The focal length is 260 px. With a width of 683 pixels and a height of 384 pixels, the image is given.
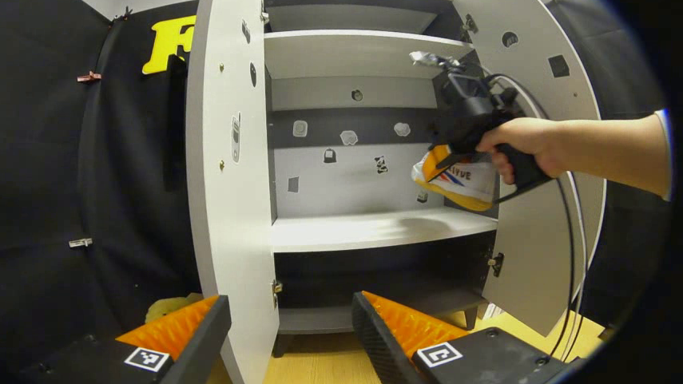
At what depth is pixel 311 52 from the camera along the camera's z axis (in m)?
0.49

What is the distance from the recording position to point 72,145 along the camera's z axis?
494 millimetres

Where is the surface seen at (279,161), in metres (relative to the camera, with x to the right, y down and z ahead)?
(-0.165, -0.093, 0.671)

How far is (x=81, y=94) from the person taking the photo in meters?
0.50

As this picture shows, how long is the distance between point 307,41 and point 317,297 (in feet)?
2.06

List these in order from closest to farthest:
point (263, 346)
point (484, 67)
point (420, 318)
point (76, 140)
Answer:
point (420, 318)
point (263, 346)
point (484, 67)
point (76, 140)

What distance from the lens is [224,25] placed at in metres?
0.18

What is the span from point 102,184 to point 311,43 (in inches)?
33.88

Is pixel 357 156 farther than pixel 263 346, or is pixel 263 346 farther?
pixel 357 156

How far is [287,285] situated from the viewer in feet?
1.94

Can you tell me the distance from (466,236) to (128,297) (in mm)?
1128

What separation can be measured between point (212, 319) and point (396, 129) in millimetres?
690

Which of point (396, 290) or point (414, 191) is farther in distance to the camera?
point (414, 191)

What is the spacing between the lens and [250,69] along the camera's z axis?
0.930ft

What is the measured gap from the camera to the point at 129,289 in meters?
0.63

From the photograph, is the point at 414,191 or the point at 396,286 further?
the point at 414,191

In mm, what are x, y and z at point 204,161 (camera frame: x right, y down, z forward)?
(-96, -24, 160)

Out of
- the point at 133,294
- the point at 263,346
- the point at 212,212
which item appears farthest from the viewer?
the point at 133,294

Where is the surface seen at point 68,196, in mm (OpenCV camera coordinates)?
(-885, 42, 476)

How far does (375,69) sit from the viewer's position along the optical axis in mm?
616

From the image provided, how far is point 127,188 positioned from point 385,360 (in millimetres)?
950

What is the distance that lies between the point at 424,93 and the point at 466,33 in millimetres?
275

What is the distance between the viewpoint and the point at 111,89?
23.65 inches
